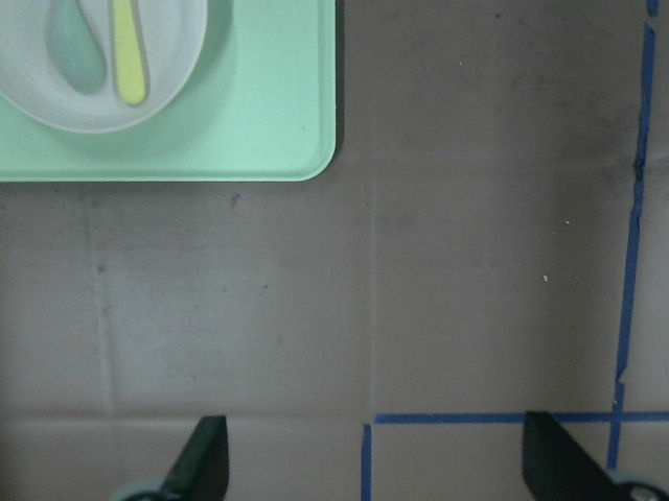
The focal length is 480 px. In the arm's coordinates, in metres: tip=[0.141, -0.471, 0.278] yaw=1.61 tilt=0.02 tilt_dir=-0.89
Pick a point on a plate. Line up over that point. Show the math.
Plate: at (33, 84)
Where the gripper would land: (356, 281)
Offset right in the picture ≈ -0.272 m
Offset up in the picture ≈ 0.178 m
Picture right, in the arm's axes = (cos(yaw), sin(yaw)) = (cos(1.61), sin(1.61)) = (-0.039, 0.999)
Picture up, in the arm's axes = (-sin(yaw), cos(yaw)) = (-0.999, -0.039)
Move = offset right * picture right + offset up * picture up = -0.272 * (-0.039, 0.999) + 0.178 * (-0.999, -0.039) = (-0.167, -0.279) m
Goal = tip + move = (0.141, -0.471) + (-0.167, -0.279) = (-0.026, -0.750) m
Distance to move = sqrt((-0.167)^2 + (-0.279)^2) = 0.325 m
Lined up before the move (within 0.02 m)? 0.325 >= 0.02, so no
